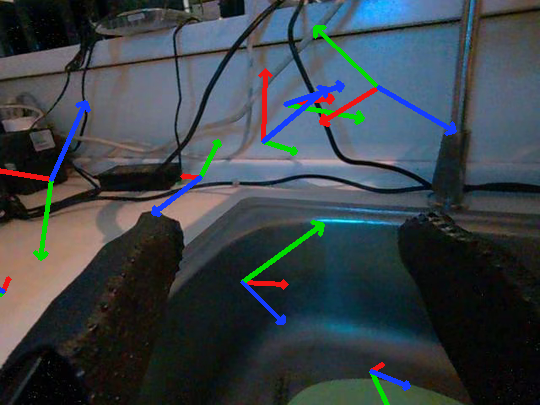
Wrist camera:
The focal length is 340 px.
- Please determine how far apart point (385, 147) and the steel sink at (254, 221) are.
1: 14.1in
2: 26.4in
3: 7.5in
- 3
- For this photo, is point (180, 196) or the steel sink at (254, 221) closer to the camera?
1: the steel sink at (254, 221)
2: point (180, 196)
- 1
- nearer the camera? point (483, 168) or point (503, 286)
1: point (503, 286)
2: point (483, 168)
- 1
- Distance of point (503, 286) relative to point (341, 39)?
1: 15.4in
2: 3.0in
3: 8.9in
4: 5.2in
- 1
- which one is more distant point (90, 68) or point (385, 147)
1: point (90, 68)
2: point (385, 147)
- 1
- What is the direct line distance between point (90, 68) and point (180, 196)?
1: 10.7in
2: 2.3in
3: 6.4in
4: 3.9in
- 1
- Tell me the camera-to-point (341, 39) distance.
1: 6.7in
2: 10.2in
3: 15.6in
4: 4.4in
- 3
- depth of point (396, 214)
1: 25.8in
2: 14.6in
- 2
